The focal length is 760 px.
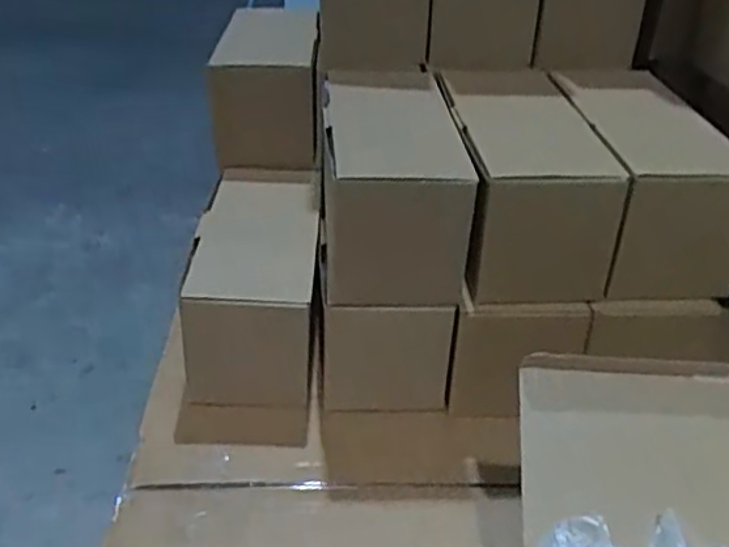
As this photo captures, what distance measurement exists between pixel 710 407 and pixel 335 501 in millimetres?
242

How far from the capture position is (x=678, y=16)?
70.0 cm

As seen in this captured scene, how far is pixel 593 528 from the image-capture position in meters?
0.345

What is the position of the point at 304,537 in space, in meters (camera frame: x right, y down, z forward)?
(-0.038, 0.166, 0.478)

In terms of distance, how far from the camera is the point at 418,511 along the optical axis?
489 mm

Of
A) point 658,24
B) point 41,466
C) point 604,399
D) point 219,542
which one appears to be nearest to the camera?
point 604,399

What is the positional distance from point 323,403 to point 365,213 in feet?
0.488

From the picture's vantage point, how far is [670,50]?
2.358 ft

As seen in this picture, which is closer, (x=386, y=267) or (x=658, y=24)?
(x=386, y=267)

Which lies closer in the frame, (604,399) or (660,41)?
(604,399)

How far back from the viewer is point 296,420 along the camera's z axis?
22.69 inches

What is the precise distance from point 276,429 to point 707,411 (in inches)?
12.41

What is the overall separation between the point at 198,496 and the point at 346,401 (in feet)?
0.426

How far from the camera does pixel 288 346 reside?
54.3 cm

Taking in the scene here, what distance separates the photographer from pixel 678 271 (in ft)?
1.712

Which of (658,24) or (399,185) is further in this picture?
(658,24)

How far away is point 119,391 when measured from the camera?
167.4 cm

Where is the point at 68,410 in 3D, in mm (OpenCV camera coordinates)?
(-639, 295, 1637)

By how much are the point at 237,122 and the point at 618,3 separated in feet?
1.472

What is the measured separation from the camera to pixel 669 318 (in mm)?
532

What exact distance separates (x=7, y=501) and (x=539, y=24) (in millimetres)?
1306

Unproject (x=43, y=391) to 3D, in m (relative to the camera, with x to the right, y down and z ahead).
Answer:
(-0.707, 0.261, 1.670)

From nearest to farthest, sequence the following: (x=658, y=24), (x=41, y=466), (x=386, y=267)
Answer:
(x=386, y=267), (x=658, y=24), (x=41, y=466)
